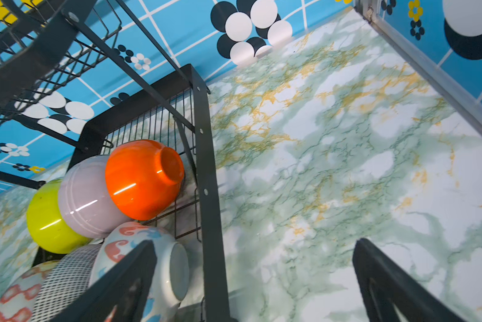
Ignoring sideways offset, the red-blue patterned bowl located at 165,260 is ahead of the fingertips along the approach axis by 7.0 centimeters.
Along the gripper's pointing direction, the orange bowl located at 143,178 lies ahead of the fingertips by 14.3 centimeters.
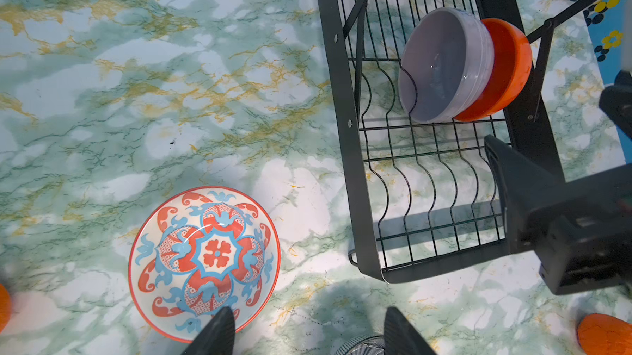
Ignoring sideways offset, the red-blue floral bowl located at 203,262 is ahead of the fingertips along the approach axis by 12.6 centimeters.
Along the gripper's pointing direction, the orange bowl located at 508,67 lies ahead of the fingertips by 22.8 centimeters.
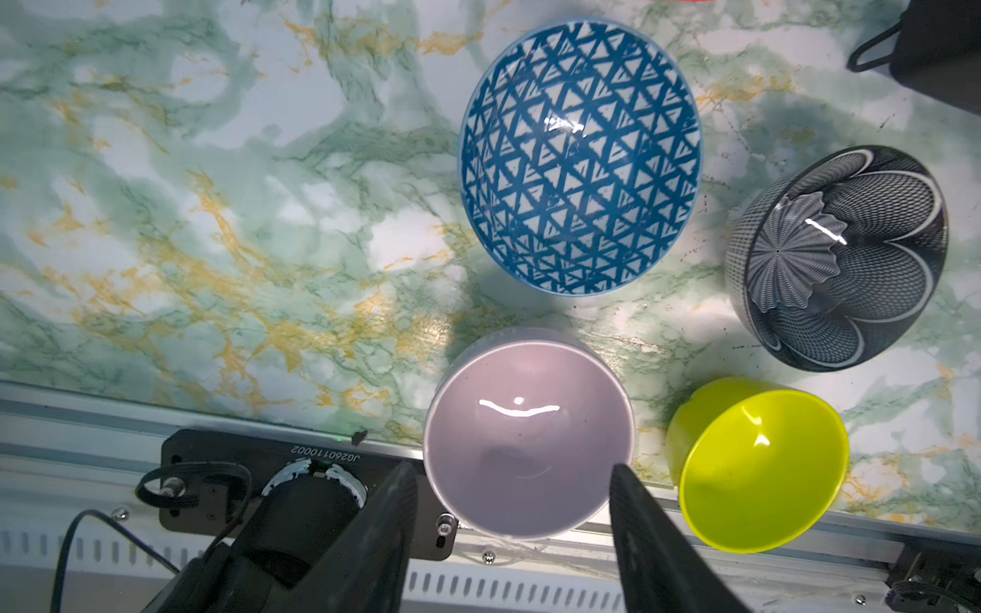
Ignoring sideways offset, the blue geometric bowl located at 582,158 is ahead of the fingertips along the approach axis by 15.5 centimeters.
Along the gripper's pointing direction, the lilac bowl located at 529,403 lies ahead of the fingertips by 12.5 centimeters.
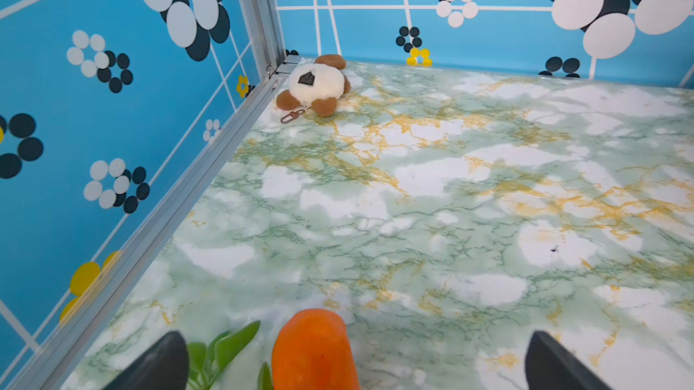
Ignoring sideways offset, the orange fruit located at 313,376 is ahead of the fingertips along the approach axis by 4.9 centimeters.
